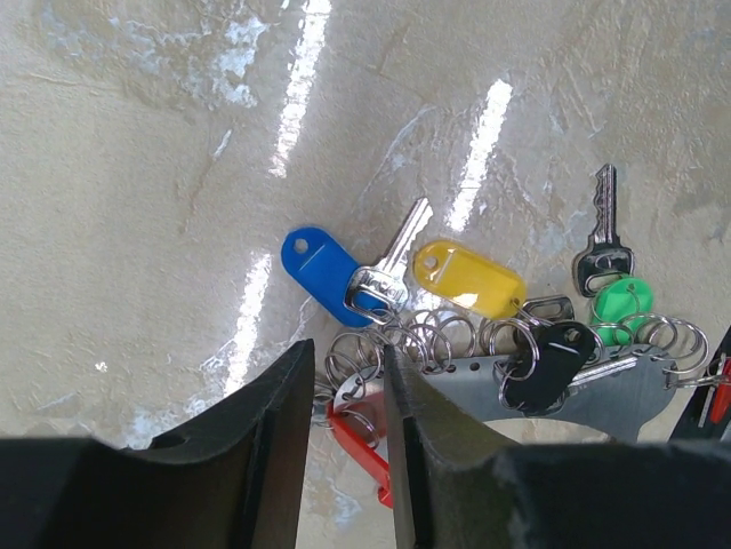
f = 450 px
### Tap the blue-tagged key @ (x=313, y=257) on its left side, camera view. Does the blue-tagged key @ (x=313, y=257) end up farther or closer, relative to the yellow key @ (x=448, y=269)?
closer

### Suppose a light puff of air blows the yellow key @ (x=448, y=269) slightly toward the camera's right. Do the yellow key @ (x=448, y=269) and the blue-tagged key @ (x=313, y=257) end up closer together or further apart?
further apart

